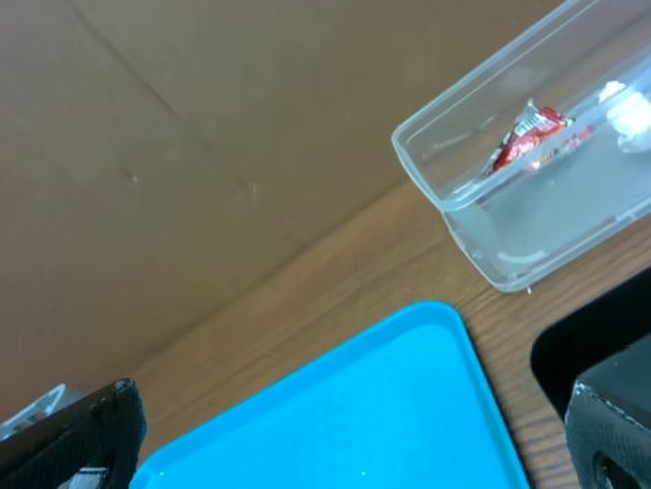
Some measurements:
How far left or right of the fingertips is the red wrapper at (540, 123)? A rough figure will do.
right: 18 cm

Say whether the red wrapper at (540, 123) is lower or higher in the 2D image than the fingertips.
higher

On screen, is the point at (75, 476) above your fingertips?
no

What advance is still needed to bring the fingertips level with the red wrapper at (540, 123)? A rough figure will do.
about 38 cm

